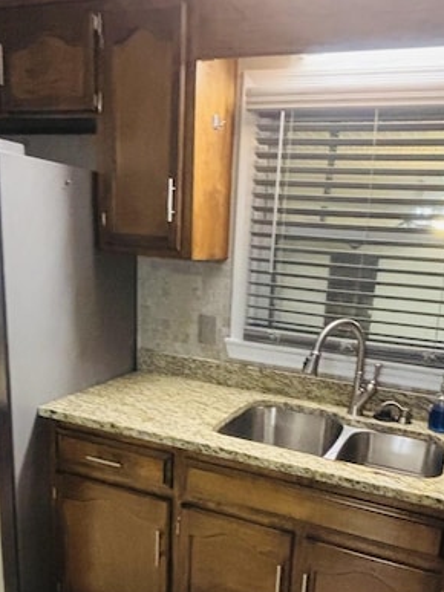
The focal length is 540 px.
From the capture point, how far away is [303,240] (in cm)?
219

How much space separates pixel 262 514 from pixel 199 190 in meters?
1.14

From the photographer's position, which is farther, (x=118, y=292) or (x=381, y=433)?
(x=118, y=292)

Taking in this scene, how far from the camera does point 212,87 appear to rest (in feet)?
6.64

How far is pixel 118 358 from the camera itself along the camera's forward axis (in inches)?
90.9

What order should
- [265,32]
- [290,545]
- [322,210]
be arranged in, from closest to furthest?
[290,545] → [265,32] → [322,210]

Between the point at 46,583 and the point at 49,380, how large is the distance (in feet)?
2.71

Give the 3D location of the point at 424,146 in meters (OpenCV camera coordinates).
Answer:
(0.72, -0.51, 1.97)

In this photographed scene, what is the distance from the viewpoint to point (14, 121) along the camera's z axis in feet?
7.70

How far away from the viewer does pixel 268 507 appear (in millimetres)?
1555

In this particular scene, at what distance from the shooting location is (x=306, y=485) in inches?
58.9

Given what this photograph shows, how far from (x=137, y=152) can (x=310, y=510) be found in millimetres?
1352

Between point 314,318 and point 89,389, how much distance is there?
943 millimetres

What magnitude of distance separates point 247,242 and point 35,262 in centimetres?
83

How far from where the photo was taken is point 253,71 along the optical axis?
2.18m

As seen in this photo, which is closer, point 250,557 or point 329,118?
point 250,557

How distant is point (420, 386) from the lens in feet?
6.43

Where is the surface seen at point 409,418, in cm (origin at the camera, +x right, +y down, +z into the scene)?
(69, 46, 190)

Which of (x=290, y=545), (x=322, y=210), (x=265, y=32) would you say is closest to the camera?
(x=290, y=545)

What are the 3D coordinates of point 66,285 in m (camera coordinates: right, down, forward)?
(-0.56, -0.02, 2.01)

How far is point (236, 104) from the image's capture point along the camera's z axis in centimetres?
221

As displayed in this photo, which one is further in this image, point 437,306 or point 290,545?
point 437,306

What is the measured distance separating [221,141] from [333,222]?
518mm
